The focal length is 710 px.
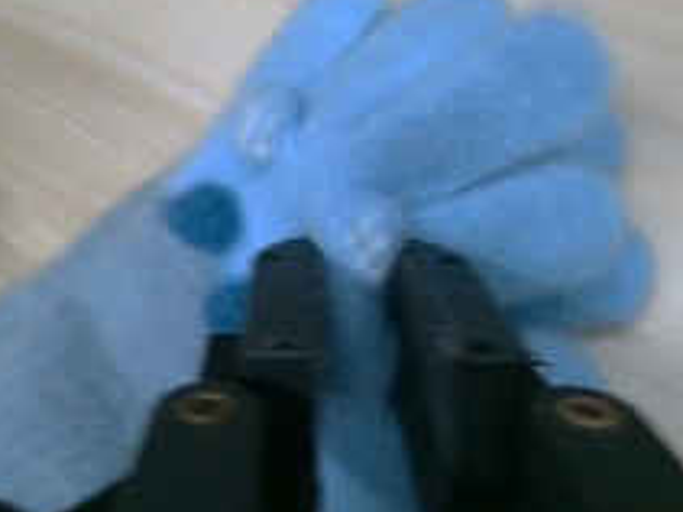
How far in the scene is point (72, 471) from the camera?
0.10m

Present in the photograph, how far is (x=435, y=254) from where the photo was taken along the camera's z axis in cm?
9.0

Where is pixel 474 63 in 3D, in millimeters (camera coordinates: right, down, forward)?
(18, -26, 96)

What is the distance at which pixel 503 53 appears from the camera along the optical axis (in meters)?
0.10

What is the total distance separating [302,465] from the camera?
7.0 cm

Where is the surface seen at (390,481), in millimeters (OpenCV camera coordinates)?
(6, 28, 88)

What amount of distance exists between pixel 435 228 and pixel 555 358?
0.03 m

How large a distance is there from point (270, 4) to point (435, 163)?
0.08m

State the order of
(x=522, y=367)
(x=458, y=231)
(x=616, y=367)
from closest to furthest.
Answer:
1. (x=522, y=367)
2. (x=458, y=231)
3. (x=616, y=367)

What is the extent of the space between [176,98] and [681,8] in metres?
0.10

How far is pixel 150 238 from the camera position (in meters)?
0.11

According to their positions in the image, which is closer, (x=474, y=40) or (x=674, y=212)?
(x=474, y=40)

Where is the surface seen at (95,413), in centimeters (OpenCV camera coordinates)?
(-3.5, 2.2, 9.8)

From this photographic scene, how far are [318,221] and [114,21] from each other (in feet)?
0.32

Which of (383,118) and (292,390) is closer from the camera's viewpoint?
(292,390)

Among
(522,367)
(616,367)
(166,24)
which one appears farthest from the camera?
(166,24)

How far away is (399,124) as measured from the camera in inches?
3.76

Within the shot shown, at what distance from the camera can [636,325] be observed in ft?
0.41

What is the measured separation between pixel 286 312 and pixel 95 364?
0.04 meters

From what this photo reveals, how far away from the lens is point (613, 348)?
0.12 meters

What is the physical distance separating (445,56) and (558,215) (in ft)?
0.09

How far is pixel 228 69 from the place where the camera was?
15.2 centimetres

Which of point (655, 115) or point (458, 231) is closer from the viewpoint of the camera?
point (458, 231)
